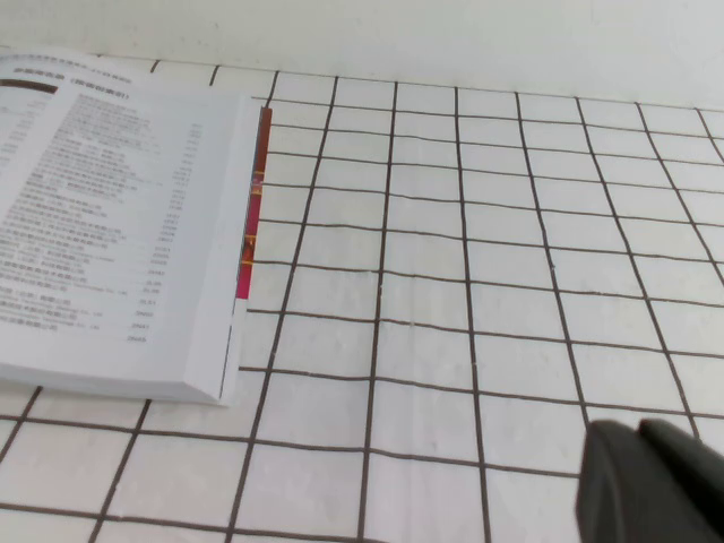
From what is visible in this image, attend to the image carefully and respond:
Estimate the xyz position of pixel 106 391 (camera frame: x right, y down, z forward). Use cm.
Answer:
(-10.0, 4.6, 27.9)

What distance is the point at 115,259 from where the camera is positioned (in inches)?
13.52

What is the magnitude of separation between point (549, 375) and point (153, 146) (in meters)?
0.271

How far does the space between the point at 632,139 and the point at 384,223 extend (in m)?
0.220

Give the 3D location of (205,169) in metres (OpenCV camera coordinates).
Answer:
(-0.089, -0.067, 0.412)

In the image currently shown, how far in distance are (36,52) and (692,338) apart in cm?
43.6

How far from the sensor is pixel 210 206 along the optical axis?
1.262ft

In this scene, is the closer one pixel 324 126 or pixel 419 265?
pixel 419 265

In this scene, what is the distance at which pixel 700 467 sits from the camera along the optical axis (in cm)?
9.3

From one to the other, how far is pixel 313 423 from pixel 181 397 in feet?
0.182

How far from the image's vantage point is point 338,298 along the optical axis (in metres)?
0.346

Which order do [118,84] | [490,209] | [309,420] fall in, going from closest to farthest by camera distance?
[309,420], [490,209], [118,84]

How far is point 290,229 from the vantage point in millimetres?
386

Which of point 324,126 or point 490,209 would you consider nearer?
point 490,209

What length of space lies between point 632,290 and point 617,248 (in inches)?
1.45

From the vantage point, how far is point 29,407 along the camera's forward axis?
0.919 feet

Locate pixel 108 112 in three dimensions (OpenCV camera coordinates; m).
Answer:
(-0.156, -0.107, 0.439)

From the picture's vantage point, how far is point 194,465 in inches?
10.52

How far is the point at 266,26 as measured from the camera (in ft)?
1.699

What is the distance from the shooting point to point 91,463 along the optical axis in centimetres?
26.4

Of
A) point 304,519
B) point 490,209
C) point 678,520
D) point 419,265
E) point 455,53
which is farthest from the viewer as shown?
point 455,53

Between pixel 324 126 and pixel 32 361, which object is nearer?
pixel 32 361

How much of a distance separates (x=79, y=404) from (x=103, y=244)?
0.099 meters
